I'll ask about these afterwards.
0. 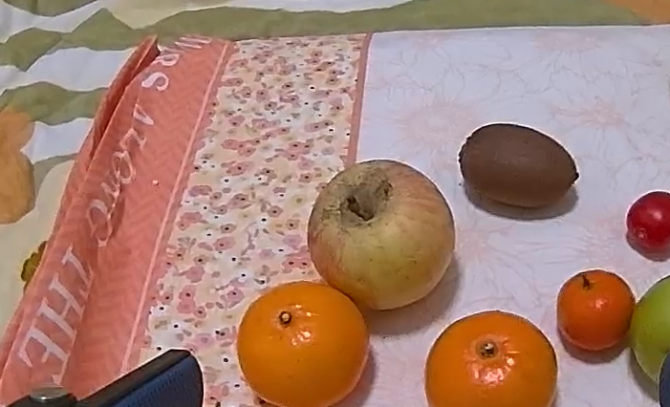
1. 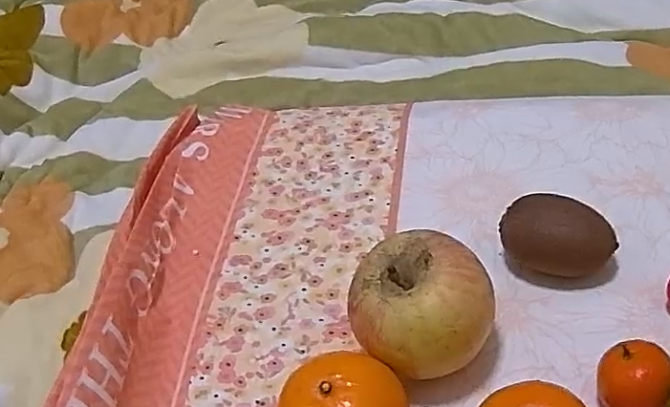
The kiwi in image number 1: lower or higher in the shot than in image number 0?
lower

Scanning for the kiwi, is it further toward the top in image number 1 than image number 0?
no

